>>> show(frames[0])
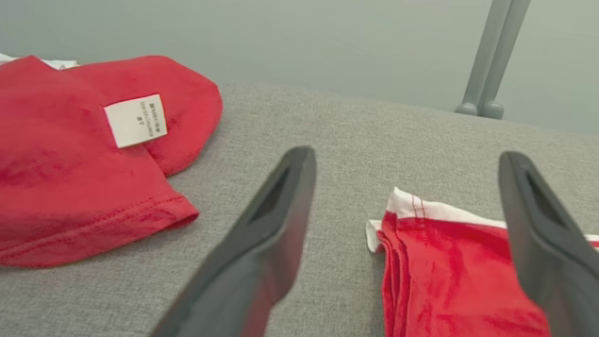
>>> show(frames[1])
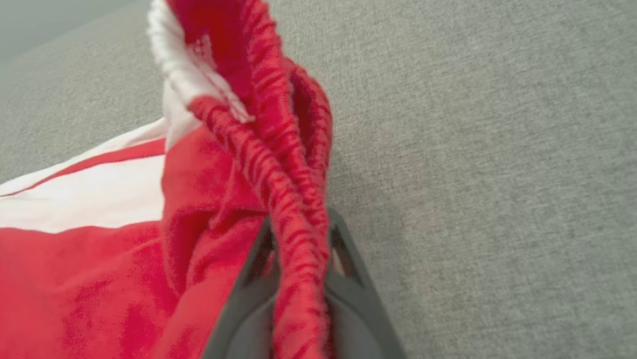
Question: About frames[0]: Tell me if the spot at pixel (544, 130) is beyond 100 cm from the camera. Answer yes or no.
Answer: no

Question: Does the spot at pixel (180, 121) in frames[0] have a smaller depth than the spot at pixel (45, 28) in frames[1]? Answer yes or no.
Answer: yes

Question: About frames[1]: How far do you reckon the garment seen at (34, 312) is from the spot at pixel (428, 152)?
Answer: about 15.6 cm

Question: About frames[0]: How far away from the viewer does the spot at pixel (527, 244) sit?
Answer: about 7.6 cm

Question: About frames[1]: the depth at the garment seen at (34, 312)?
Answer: about 14.9 cm

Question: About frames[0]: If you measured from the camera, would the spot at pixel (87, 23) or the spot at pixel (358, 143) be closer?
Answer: the spot at pixel (358, 143)

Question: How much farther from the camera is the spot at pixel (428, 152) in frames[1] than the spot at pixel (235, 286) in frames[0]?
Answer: 8.2 cm

